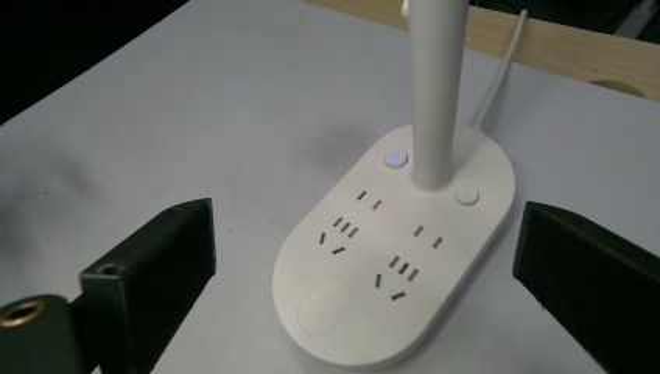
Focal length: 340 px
Please compare the spot at pixel (143, 209) and the plain round button at (466, 195) and say which is nearer to the camera. Answer in a sentence.
The plain round button at (466, 195) is nearer the lens.
Give me the depth of the small blue-lit button at (396, 158). Answer in a sentence.
I'd estimate 22.9 centimetres.
whats closer to the camera the spot at pixel (575, 183) or the spot at pixel (473, 67)
Answer in a sentence.
I'd say the spot at pixel (575, 183).
